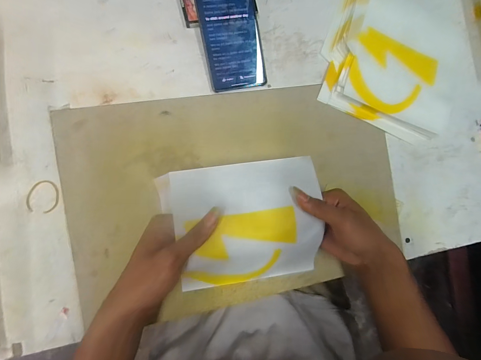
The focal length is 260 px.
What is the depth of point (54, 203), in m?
0.309
